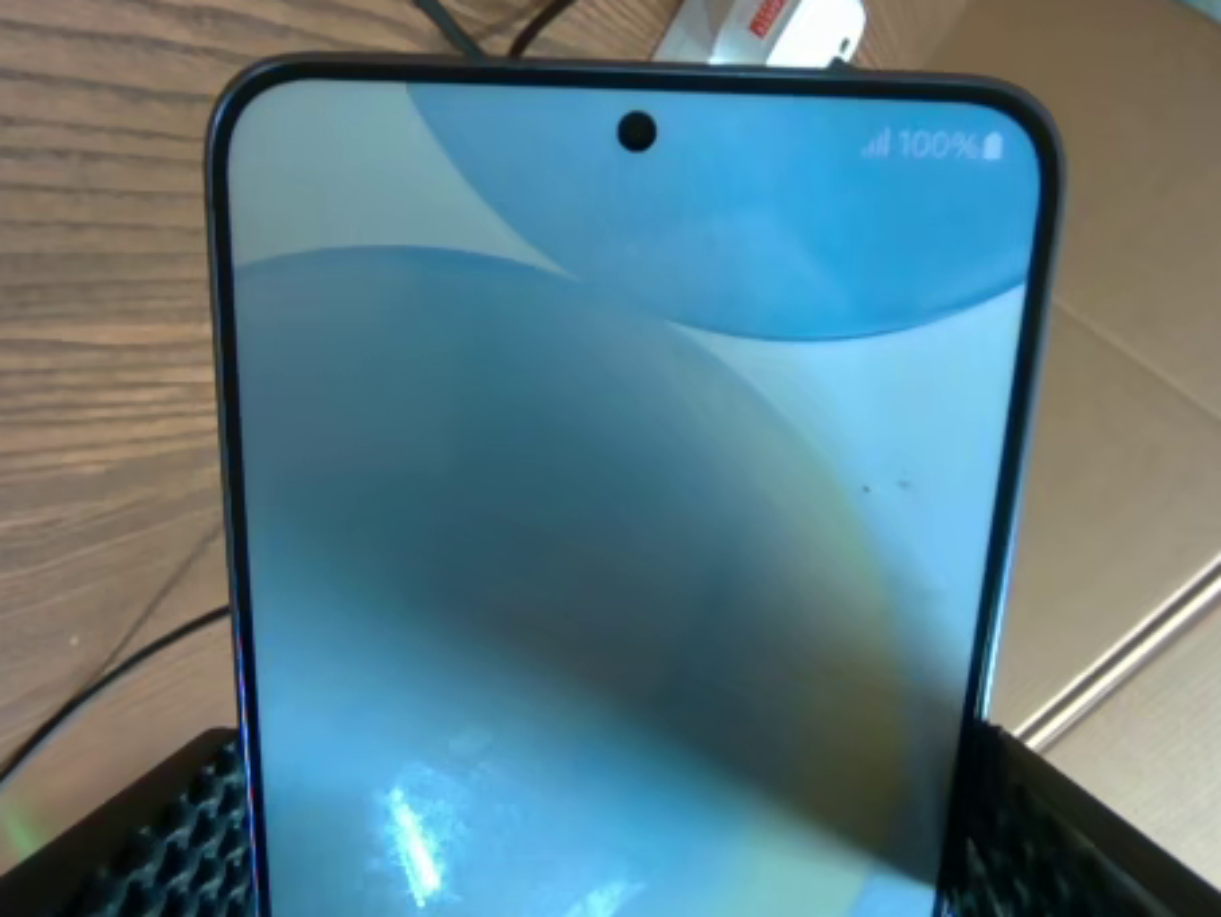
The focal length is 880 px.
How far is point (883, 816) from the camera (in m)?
0.090
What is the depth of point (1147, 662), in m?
0.734
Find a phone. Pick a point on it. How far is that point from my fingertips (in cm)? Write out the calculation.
Where the fingertips would meet: at (572, 781), depth ≈ 9.5 cm
Phone: at (627, 299), depth ≈ 7.8 cm
Forward = object depth − fingertip depth = 7.8 − 9.5 = -1.7 cm
Right of the fingertips ≈ 0.5 cm
Down from the fingertips ≈ -4.9 cm
Distance = √(forward² + right² + down²) = √((-1.7)² + 0.5² + (-4.9)²) = 5.2 cm
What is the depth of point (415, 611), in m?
0.086
